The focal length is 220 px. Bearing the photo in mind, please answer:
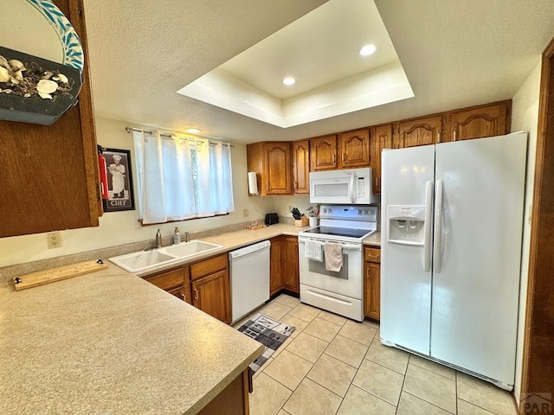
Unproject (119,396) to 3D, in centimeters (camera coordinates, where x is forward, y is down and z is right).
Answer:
(60, 51, -42)

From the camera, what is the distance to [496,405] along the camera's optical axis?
1461 mm

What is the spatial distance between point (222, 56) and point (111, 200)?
1666mm

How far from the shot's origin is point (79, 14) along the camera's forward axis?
626 mm

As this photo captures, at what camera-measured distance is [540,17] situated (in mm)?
934

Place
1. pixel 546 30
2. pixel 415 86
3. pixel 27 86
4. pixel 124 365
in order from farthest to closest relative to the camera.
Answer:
pixel 415 86, pixel 546 30, pixel 124 365, pixel 27 86

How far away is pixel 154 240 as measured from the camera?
2.32 meters

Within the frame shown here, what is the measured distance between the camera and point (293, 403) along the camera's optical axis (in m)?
1.52

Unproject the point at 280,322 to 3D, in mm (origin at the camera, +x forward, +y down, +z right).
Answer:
(2443, 1249, 33)

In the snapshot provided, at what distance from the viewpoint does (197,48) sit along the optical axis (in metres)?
1.11

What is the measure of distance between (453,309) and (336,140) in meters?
2.04

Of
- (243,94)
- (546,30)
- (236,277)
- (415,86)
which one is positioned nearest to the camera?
(546,30)

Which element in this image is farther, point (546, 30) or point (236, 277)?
point (236, 277)

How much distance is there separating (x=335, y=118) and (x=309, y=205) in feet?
4.86

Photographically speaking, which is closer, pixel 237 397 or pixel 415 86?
pixel 237 397

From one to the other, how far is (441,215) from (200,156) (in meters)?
2.46

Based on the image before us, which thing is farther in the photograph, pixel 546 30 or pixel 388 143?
pixel 388 143

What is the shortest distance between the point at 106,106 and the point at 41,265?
128cm

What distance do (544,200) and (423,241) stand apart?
2.29 ft

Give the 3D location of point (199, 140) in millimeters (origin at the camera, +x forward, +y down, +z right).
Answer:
(2646, -791, -914)

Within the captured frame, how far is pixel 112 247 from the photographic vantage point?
2.03 m

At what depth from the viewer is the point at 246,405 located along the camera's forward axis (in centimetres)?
82

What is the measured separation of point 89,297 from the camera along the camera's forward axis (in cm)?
119
